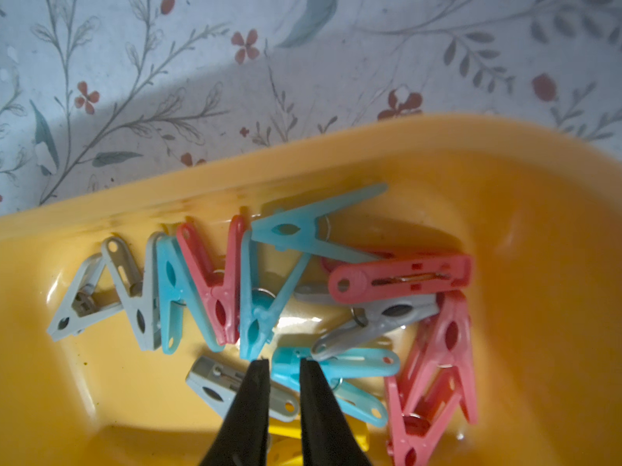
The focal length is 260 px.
Between the teal clothespin located at x=350, y=361 and the clothespins located at x=260, y=307, the distance is 4.6 cm.
A string stretched from the surface at x=150, y=300 to the surface at x=262, y=303 would measure 5.6 cm.
Relative to the camera, the teal clothespin located at x=350, y=361 sits at a depth of 12.1 cm.
As the crow flies, the surface at x=410, y=376 to the surface at x=198, y=25 is 16.9 cm.
Going straight from the surface at x=147, y=336 to the surface at x=439, y=44 covers 17.5 cm.
The range from the camera to the clothespins located at x=260, y=307 is 11.7 cm.
The image puts the surface at x=262, y=303 at a depth of 11.9 cm.
The z-distance from the camera to the surface at x=147, y=336 is 12.4 cm.
